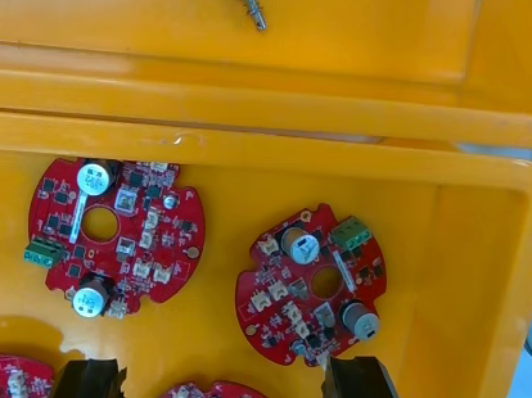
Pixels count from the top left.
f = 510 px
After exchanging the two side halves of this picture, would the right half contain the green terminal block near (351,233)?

no

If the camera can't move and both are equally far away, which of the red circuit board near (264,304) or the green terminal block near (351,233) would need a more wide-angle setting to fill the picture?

the red circuit board

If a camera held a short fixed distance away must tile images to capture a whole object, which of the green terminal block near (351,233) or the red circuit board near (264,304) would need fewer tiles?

the green terminal block

